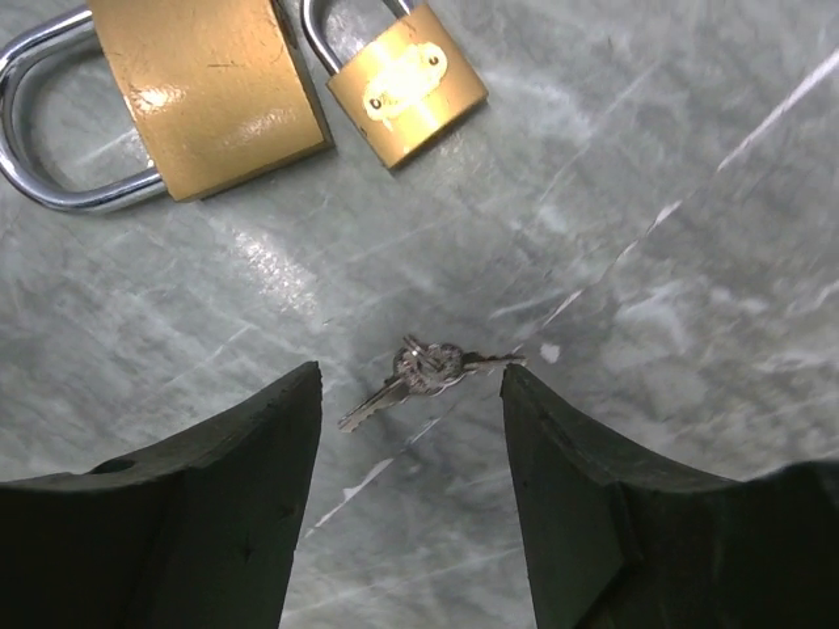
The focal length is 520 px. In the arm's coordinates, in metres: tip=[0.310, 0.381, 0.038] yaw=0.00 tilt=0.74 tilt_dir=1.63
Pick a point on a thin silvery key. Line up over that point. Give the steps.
Thin silvery key: at (426, 370)
Spot straight below the gripper: (417, 358)
Error right in the picture ≈ 0.003 m
Error up in the picture ≈ -0.004 m
Picture right, in the arm's axes = (cos(yaw), sin(yaw)) = (cos(0.00), sin(0.00)) = (1.000, 0.000)
Picture up, in the arm's axes = (-sin(yaw), cos(yaw)) = (0.000, 1.000)
Move = error right * picture right + error up * picture up = 0.003 * (1.000, 0.000) + (-0.004) * (0.000, 1.000) = (0.003, -0.004) m
Target = tip + move = (0.310, 0.381) + (0.003, -0.004) = (0.313, 0.377) m
Length of the move = sqrt(0.003^2 + (-0.004)^2) = 0.005 m
Lined up before moving (within 0.02 m)? 0.005 < 0.02, so yes
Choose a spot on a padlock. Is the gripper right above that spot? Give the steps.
Padlock: at (409, 84)
Spot straight below the gripper: (417, 358)
Error right in the picture ≈ -0.001 m
Error up in the picture ≈ 0.082 m
Picture right, in the arm's axes = (cos(yaw), sin(yaw)) = (cos(0.00), sin(0.00)) = (1.000, 0.000)
Picture up, in the arm's axes = (-sin(yaw), cos(yaw)) = (0.000, 1.000)
Move = error right * picture right + error up * picture up = -0.001 * (1.000, 0.000) + 0.082 * (0.000, 1.000) = (-0.001, 0.082) m
Target = tip + move = (0.310, 0.381) + (-0.001, 0.082) = (0.309, 0.463) m
Length of the move = sqrt((-0.001)^2 + 0.082^2) = 0.082 m
Lined up (within 0.02 m)? 0.082 >= 0.02, so no
